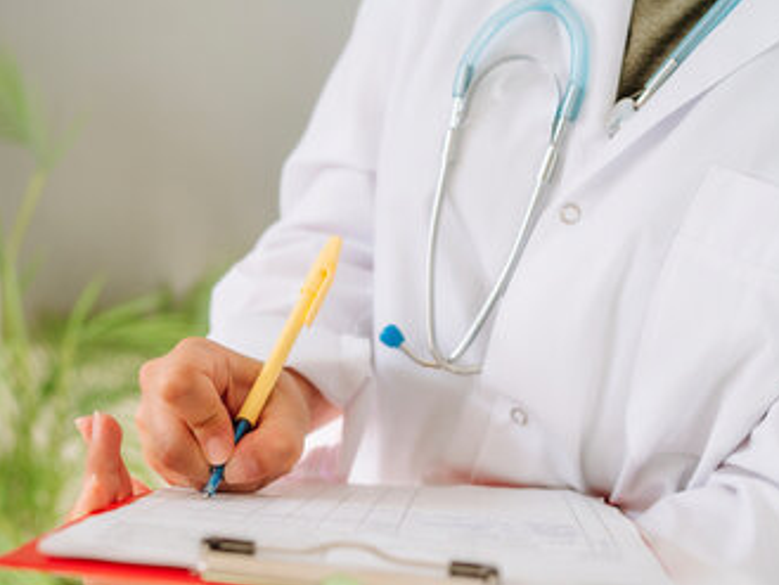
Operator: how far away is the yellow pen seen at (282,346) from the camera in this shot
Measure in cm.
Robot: 40.2 centimetres
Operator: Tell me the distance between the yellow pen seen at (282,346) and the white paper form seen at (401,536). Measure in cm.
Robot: 11.3 centimetres
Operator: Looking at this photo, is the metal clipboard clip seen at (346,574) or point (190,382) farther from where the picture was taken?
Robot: point (190,382)
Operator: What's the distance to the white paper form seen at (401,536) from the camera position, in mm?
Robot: 322 millimetres
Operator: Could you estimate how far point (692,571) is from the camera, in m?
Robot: 0.348 metres
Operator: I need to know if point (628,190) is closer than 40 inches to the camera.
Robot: yes
